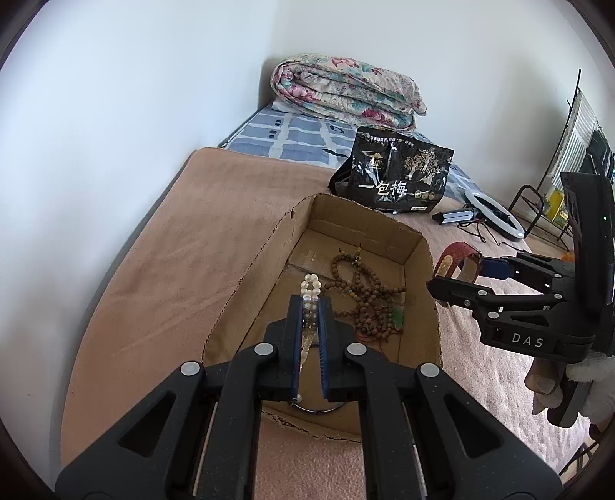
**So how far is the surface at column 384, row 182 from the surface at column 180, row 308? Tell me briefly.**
Around 36.0 cm, point to point.

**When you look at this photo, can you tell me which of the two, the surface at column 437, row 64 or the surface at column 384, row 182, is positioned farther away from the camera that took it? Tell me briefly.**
the surface at column 437, row 64

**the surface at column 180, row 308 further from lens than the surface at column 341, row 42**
No

